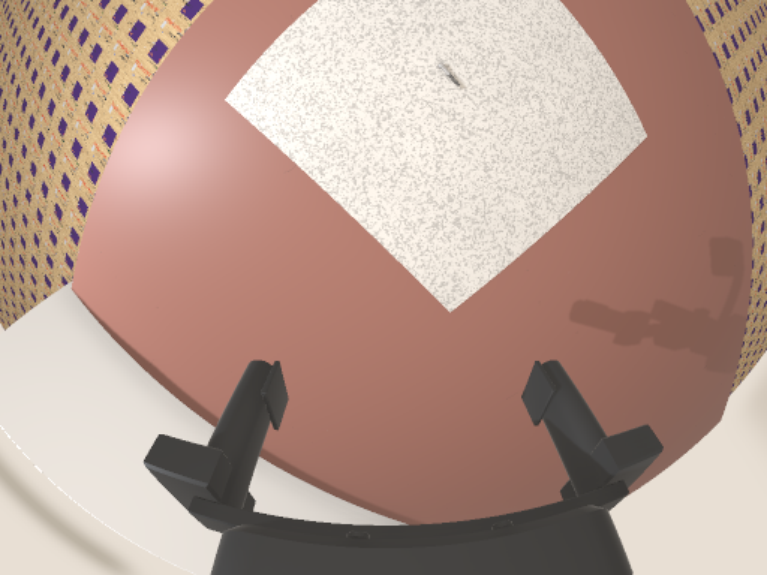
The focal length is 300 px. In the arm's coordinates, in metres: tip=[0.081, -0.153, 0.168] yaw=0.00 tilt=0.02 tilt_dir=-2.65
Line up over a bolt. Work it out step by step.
Bolt: pixel (448, 74)
Going straight down, the gripper lands at: (398, 247)
Error right in the picture: about 0.037 m
Error up in the picture: about 0.155 m
Picture right, in the arm's axes = (cos(yaw), sin(yaw)) = (cos(0.00), sin(0.00)) = (1.000, 0.000)
Picture up, in the arm's axes = (-sin(yaw), cos(yaw)) = (0.000, 1.000)
Move = error right * picture right + error up * picture up = 0.037 * (1.000, 0.000) + 0.155 * (0.000, 1.000) = (0.037, 0.155) m
Goal = tip + move = (0.081, -0.153) + (0.037, 0.155) = (0.118, 0.002) m
Length of the move = sqrt(0.037^2 + 0.155^2) = 0.159 m
Already lined up (within 0.02 m)? 0.159 >= 0.02, so no
